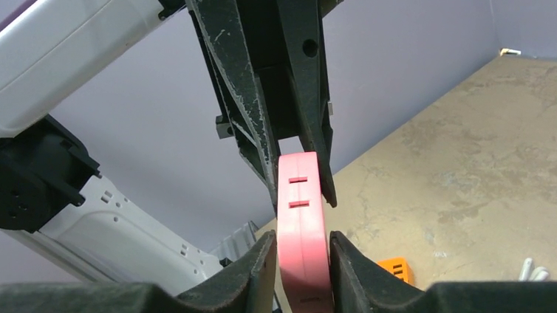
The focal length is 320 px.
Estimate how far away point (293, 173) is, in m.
0.130
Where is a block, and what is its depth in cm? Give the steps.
Pixel: (304, 229)
Opposite edges: (277, 241), (326, 236)
Apparent size = √((326 - 277)² + (241 - 236)²) = 49 px
True size ≈ 1.7 cm
Depth = focal length · true size / apparent size = 320 · 1.7 / 49 = 11.1 cm
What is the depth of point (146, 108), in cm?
57.2
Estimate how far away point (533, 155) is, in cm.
49.3
